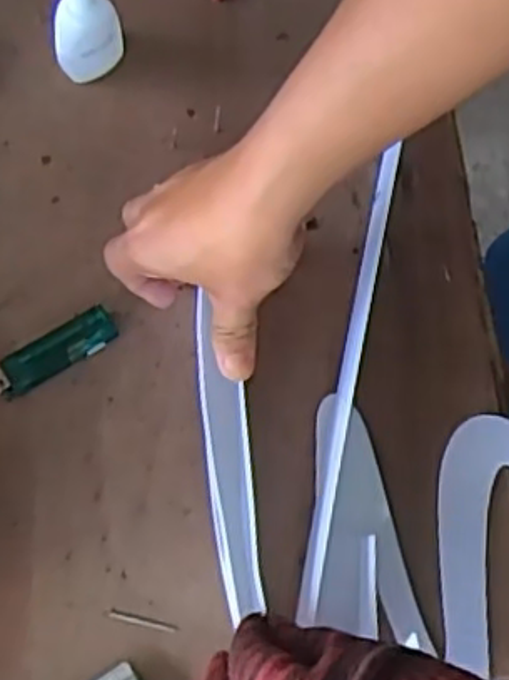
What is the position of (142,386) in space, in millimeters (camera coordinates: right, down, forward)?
(-66, 27, 555)

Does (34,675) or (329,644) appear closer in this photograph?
(329,644)

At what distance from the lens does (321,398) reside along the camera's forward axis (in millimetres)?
555

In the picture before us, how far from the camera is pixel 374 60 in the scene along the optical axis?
36.4 cm

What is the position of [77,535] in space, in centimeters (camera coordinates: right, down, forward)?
(-9.9, 10.9, 53.0)

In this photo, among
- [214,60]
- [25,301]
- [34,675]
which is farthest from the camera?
[214,60]

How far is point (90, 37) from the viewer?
57.0 centimetres

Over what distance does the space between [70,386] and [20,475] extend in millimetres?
57

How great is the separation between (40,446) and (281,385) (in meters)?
0.146

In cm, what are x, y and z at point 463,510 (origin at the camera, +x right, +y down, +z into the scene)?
(11.9, 9.7, 54.6)

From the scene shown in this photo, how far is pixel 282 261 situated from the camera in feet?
1.484

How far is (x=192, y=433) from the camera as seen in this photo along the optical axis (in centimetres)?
54.9

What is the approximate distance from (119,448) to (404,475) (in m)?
0.165

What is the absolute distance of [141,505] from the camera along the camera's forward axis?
537mm

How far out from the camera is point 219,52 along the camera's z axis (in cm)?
62.6

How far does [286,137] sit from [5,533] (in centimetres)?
27.8

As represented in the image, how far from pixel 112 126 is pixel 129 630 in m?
0.307

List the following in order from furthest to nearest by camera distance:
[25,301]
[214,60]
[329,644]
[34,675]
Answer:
[214,60]
[25,301]
[34,675]
[329,644]

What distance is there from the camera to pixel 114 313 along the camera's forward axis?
1.844 feet

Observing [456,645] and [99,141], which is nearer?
[456,645]

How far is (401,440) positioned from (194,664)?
0.556 feet

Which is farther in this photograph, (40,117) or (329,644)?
(40,117)

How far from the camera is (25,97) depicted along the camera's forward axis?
0.601 metres
